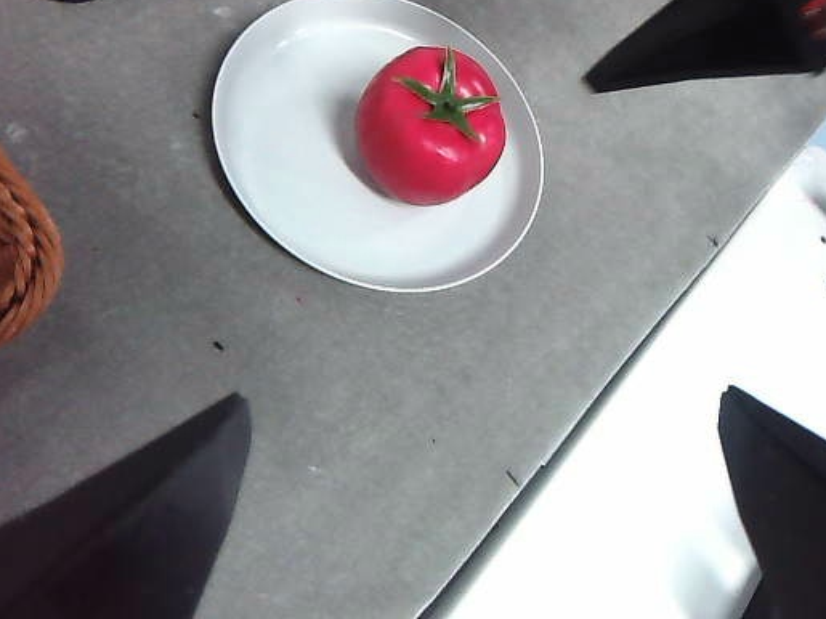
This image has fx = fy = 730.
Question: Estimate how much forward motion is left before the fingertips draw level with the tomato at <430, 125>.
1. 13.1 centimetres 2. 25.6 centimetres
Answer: 2

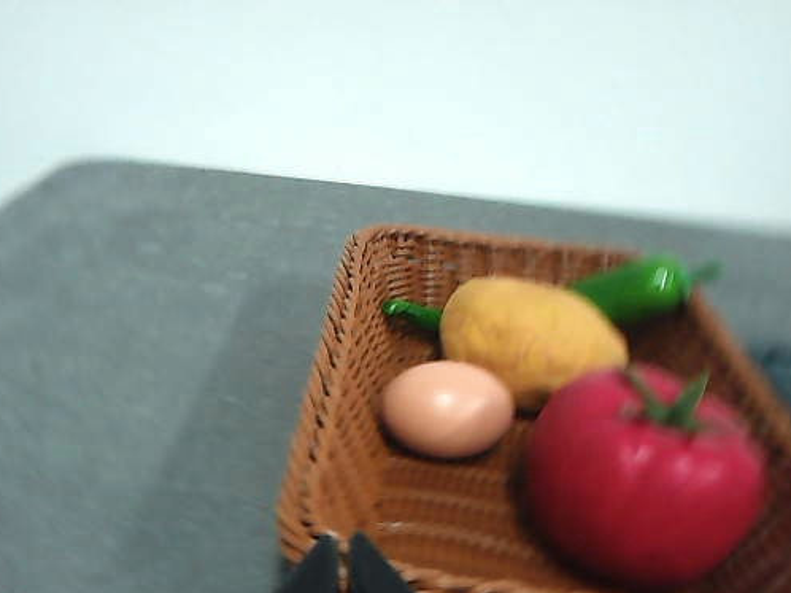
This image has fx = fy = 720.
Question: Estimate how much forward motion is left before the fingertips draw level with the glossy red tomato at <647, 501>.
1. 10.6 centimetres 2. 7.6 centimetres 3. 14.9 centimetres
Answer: 1

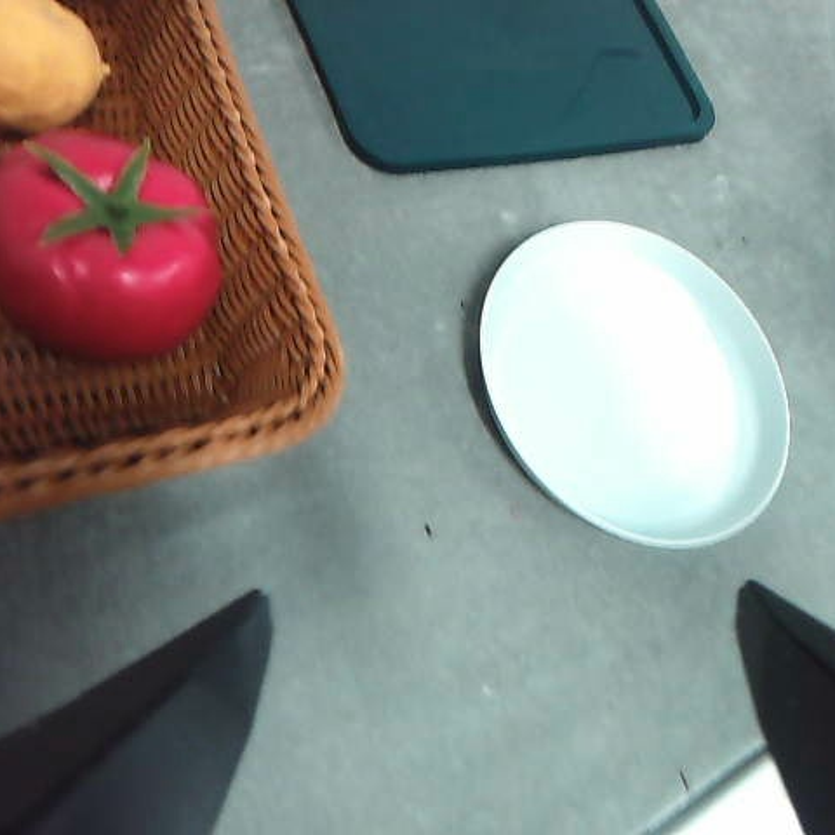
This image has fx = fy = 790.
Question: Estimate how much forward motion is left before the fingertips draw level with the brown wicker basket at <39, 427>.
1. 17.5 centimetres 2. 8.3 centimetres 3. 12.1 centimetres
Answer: 1

